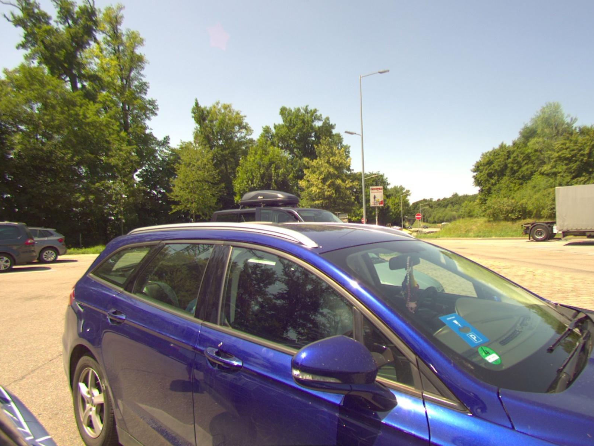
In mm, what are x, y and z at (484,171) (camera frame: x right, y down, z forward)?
(23963, -6306, 46567)

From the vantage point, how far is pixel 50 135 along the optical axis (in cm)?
2843

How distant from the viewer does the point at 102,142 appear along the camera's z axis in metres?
28.8

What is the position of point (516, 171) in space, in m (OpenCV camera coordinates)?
(26.82, -6.11, 44.43)

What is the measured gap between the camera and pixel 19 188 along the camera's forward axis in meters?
25.0

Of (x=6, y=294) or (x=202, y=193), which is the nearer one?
(x=6, y=294)

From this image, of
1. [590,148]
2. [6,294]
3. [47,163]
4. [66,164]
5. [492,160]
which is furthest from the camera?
[492,160]

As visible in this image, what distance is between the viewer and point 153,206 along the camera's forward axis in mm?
38001

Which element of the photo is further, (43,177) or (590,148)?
(590,148)

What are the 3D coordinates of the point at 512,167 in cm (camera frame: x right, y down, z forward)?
(2606, -647, 4392)

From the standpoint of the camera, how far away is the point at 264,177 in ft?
113

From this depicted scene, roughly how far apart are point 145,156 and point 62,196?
36.1ft

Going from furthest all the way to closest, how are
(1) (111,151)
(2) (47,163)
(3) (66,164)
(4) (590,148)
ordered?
(4) (590,148), (1) (111,151), (2) (47,163), (3) (66,164)

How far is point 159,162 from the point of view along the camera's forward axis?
4010cm

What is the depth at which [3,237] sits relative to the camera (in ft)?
43.4

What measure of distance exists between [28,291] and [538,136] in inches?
2168

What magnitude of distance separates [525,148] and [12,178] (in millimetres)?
53969

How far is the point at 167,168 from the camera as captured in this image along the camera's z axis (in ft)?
129

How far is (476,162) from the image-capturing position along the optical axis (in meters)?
48.6

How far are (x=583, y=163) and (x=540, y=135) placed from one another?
8569mm

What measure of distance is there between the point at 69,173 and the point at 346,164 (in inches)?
738

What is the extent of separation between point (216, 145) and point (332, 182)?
2782 cm

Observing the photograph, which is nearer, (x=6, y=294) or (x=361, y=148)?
(x=6, y=294)
